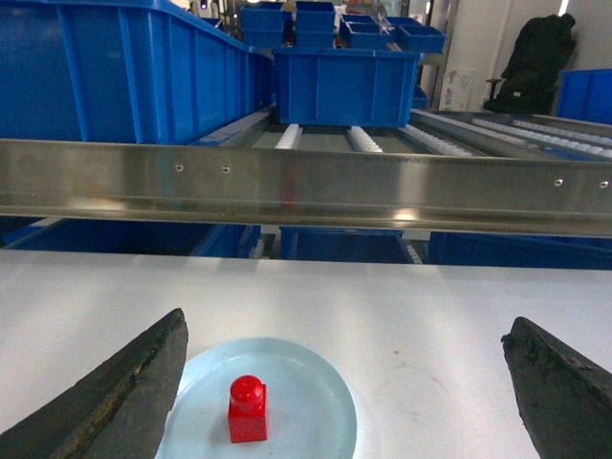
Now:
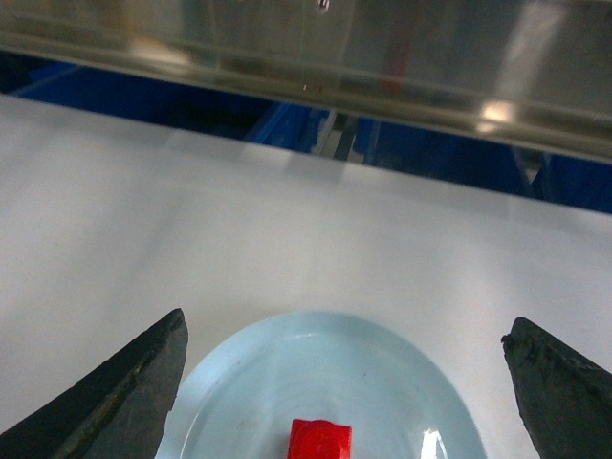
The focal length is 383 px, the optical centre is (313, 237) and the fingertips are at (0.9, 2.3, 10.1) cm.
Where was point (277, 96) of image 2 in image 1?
[207, 221]
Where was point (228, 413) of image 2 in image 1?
[191, 408]
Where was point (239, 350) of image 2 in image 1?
[194, 371]
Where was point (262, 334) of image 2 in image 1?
[209, 359]
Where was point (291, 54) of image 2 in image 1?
[213, 196]
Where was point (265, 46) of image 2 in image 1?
[196, 194]
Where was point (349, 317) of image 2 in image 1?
[265, 340]
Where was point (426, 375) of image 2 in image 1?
[315, 364]
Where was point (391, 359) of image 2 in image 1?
[295, 361]
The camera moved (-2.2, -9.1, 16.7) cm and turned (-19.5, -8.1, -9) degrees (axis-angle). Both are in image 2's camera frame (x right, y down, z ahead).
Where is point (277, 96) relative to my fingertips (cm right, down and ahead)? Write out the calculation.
In image 1: (207, 221)
Lens distortion: small, but the parallax is too slight for a reliable depth
Depth ≈ 31.3 cm
Right of the camera ≈ -2.9 cm
Down from the camera ≈ -11.7 cm
From the fingertips = (right, down, depth) - fingertips = (-2.9, -11.7, 31.3) - (0.9, 2.3, 10.1) = (-3.8, -14.0, 21.2) cm
If I closed now, would that point be between the fingertips? no
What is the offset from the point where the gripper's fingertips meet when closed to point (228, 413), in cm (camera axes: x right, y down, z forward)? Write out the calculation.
In image 1: (191, 408)
Lens distortion: small
With the camera's turn undone = (191, 408) rotated by (19.5, 8.1, 9) degrees = (243, 250)
Disparity in y = 250 - 413 = -163 px
Pixels from centre = 250 - 237 = 13 px
Depth = (focal length × move down - pixels from centre × move ahead) / disparity = (383 × (-9.1) - 13 × 16.7) / (-163) = (-3485.3 - 217.1) / (-163) = -3702.4 / (-163) = 22.7 cm
Right of the camera = (x - centre x) × depth / focal length = (228 - 313) × 22.7 / 383 = -5.0 cm
Down from the camera = (y - centre y) × depth / focal length = (413 - 237) × 22.7 / 383 = 10.4 cm
From the fingertips = (right, down, depth) - fingertips = (-5.0, 10.4, 22.7) - (0.9, 2.3, 10.1) = (-5.9, 8.1, 12.6) cm
If I closed now, would that point be between the fingertips? no
